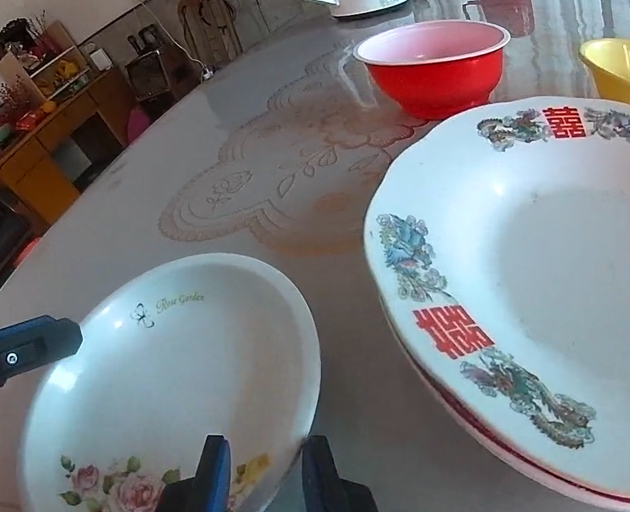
(1) How much extra distance from the camera does the point at (84, 70) have compared with the point at (365, 209)? In cm, please. Leave out the unit.
Solution: 241.1
(2) How far away does the point at (303, 262) sit from the point where this was shot? In cm, please. Leave out the unit.
Solution: 21.8
(3) Guess how far the point at (266, 165) is from the lens. In cm, please. Leave out the unit.
Solution: 31.1
(4) How far into the scene is the point at (216, 180), counting from the camera? In cm, please. Leave out the unit.
Solution: 32.4
(5) What's the depth to the point at (301, 208)? In cm, please. Leave out the unit.
Solution: 25.4
